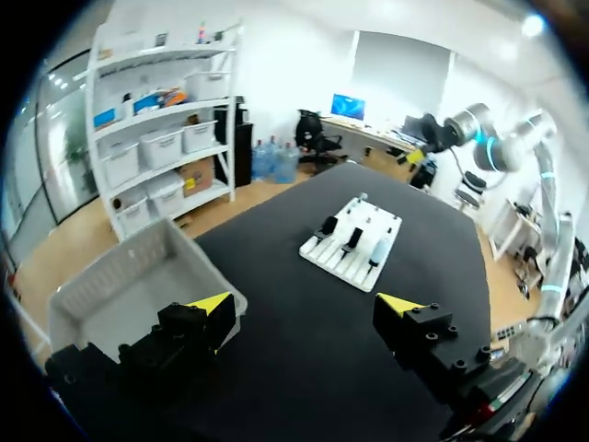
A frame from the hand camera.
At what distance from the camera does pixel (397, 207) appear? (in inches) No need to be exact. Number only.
23
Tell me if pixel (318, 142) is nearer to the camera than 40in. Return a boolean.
False
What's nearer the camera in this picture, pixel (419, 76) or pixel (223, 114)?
pixel (223, 114)
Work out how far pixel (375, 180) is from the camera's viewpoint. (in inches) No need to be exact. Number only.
30
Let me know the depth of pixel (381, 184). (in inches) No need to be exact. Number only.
29
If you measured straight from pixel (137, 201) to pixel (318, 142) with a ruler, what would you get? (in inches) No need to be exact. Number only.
80
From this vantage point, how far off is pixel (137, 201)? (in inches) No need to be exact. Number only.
42
